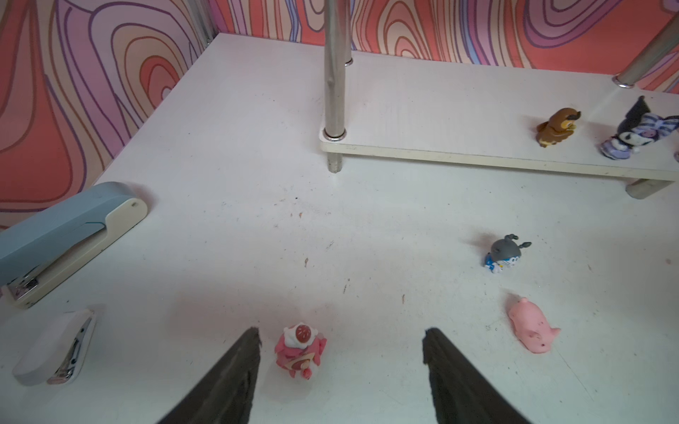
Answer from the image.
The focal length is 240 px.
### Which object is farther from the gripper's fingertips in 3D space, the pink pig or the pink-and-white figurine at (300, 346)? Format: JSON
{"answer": "pink pig"}

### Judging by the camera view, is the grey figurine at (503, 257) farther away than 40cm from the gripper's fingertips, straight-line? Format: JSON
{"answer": false}

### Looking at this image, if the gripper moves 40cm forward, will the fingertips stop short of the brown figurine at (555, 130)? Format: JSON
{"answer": false}

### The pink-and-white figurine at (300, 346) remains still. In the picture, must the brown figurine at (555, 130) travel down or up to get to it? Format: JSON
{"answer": "down"}

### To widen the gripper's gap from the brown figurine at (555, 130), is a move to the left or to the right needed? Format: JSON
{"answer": "left"}

